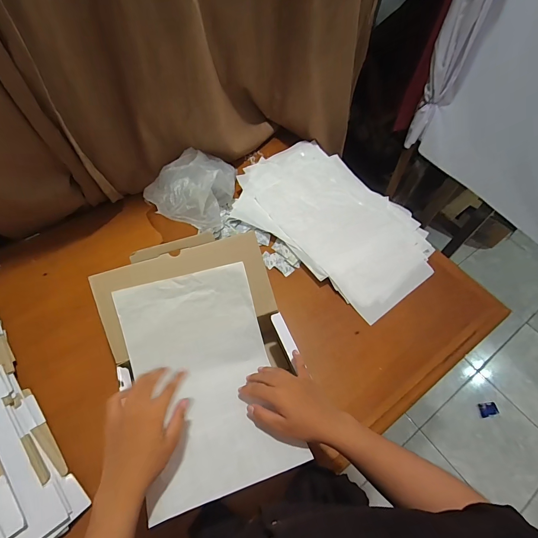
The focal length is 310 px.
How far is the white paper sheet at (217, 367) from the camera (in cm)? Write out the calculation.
Edge pixels: (155, 282), (232, 494)
Real span ≈ 33.4 cm
Apparent span = √((232 − 155)² + (494 − 282)²) = 226 px
Distance from the camera = focal length × real span / apparent span = 310 × 33.4 / 226 = 45.8 cm
